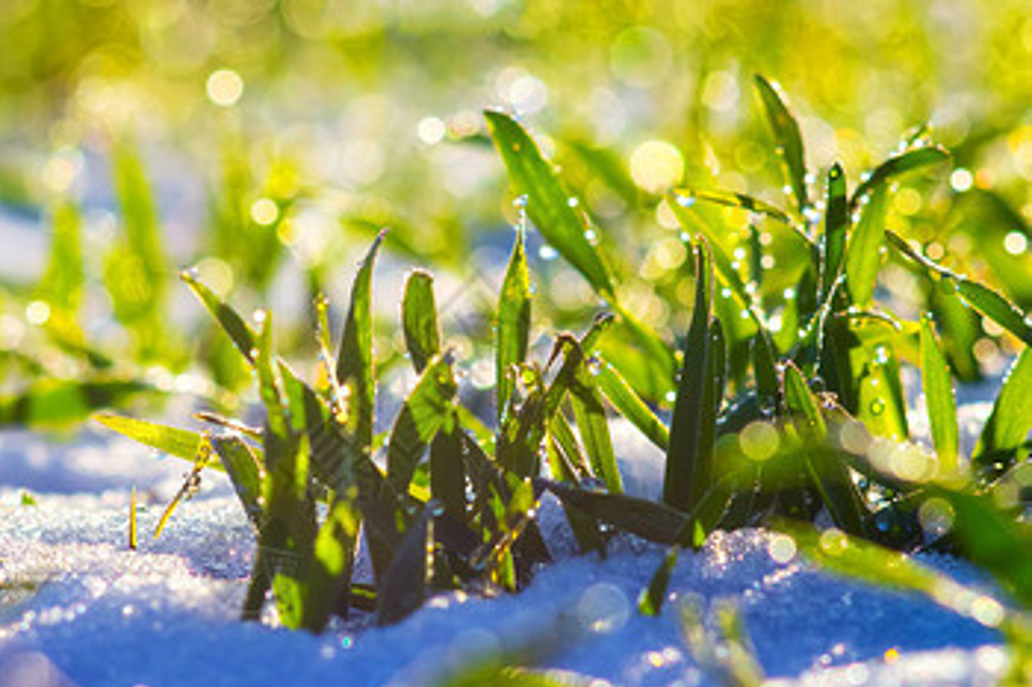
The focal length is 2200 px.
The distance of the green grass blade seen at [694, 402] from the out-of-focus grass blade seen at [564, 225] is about 88 millimeters.
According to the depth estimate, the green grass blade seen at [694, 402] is 451 millimeters from the camera.
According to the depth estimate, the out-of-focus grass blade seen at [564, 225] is 525 millimeters from the camera.
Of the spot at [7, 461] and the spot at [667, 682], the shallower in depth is the spot at [667, 682].
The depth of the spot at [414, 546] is 426 millimeters.
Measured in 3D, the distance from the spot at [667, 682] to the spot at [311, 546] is 76 millimeters.
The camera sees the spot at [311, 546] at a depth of 433 millimeters.
